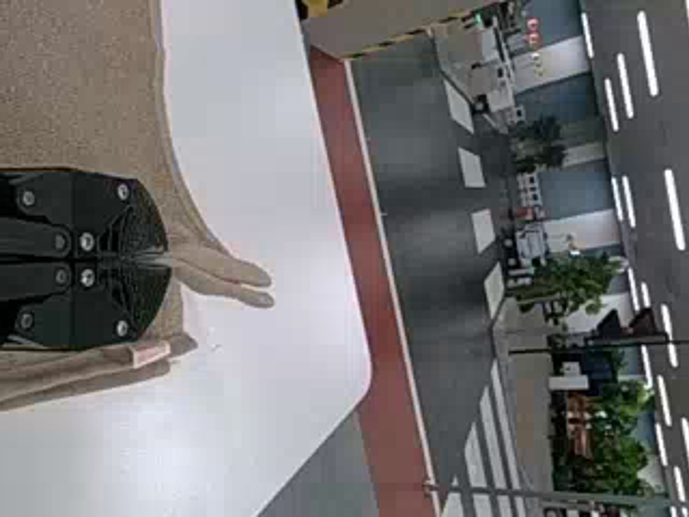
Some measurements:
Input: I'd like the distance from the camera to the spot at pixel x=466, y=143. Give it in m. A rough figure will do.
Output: 7.2
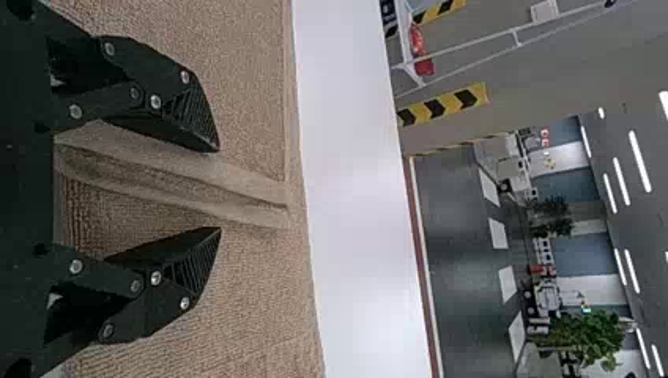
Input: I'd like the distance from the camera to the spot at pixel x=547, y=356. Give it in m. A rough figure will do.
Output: 7.6
